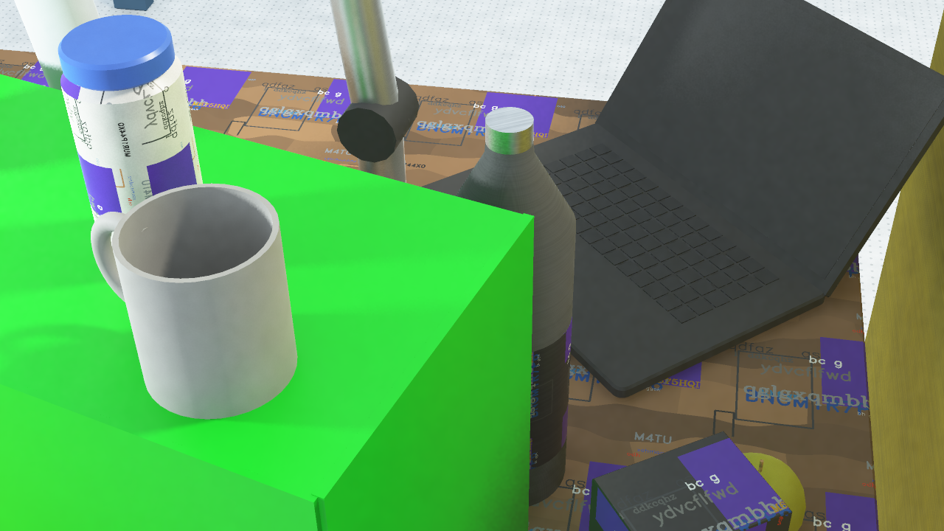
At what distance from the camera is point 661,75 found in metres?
1.286

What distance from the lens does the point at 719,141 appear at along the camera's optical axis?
1.222 meters

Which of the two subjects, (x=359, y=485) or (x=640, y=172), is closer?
(x=359, y=485)

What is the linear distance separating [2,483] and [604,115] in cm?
79.6

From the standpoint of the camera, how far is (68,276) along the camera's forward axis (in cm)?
70.7

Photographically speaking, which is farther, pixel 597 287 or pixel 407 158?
pixel 407 158

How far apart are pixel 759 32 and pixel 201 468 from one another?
2.611ft

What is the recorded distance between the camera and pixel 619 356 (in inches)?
41.51

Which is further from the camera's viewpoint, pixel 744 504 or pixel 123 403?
pixel 744 504

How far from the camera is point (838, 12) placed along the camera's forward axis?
288.3 cm

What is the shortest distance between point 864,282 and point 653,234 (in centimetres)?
106.3

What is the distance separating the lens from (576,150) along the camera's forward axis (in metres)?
1.298

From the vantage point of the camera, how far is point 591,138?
1.316 metres

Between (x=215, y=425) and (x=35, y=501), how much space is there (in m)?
0.152

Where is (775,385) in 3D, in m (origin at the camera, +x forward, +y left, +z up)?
(1.042, -0.249, -0.098)

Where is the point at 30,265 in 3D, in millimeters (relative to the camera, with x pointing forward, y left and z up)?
(716, 249, 0)

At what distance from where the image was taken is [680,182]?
124.7 cm
